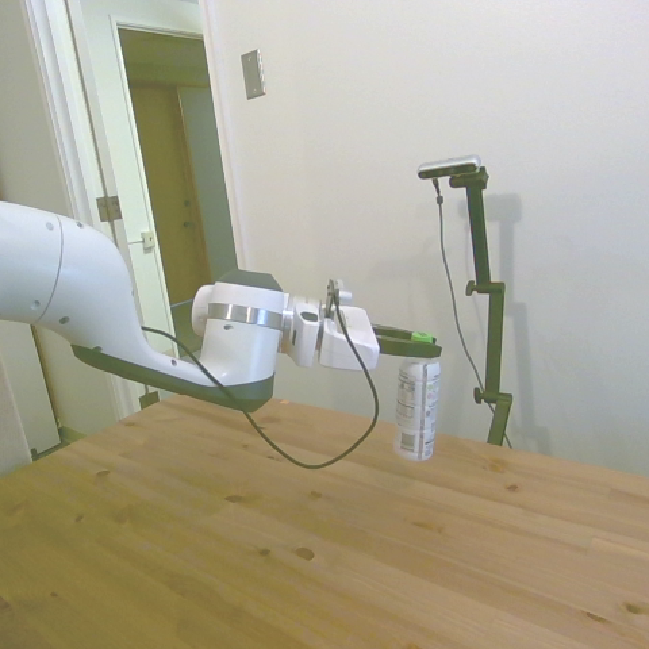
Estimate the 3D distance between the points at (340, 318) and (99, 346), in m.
0.373
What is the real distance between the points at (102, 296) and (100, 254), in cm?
4.1
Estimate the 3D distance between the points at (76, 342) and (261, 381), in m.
0.220
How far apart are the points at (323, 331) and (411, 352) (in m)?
0.146
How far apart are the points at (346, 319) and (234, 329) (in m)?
0.205
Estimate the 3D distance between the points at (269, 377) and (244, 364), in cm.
4.2
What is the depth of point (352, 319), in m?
0.784
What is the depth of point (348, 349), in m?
0.680
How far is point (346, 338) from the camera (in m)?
0.679
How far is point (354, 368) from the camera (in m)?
0.685
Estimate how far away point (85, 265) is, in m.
0.503
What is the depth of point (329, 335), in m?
0.683
